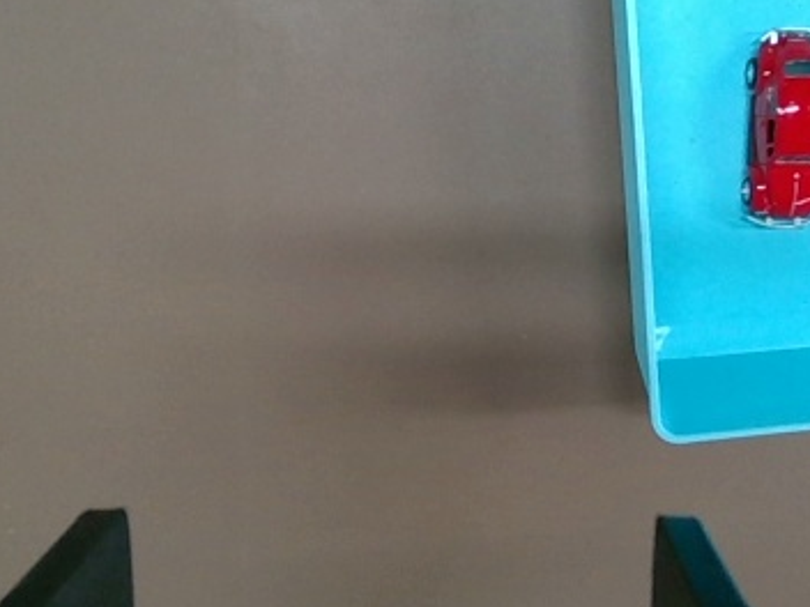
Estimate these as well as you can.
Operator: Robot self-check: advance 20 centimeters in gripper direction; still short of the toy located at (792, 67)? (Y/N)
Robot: Y
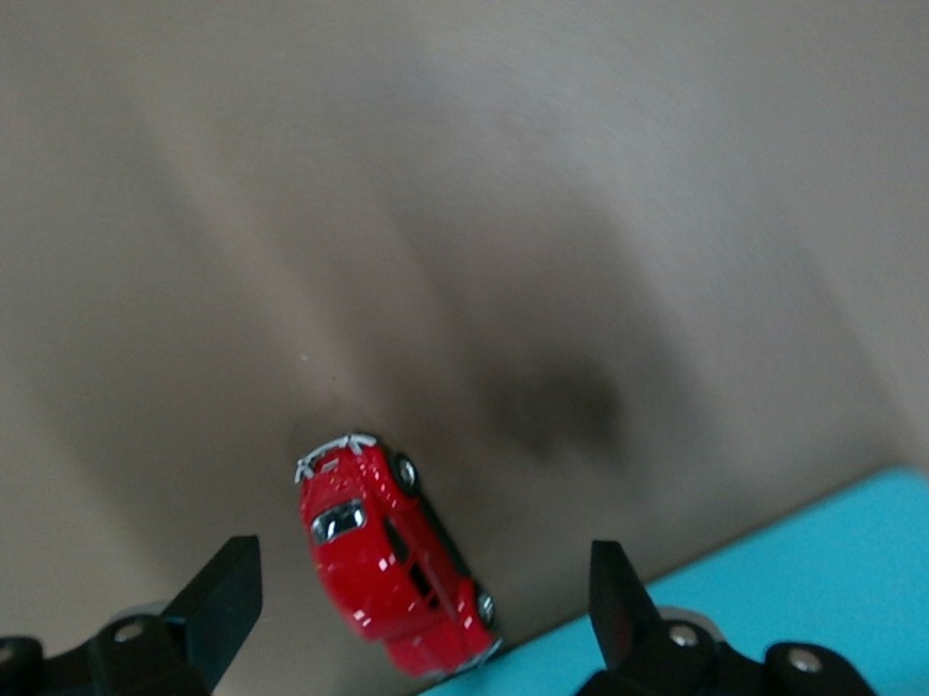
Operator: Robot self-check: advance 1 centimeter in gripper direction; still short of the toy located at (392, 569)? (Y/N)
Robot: Y
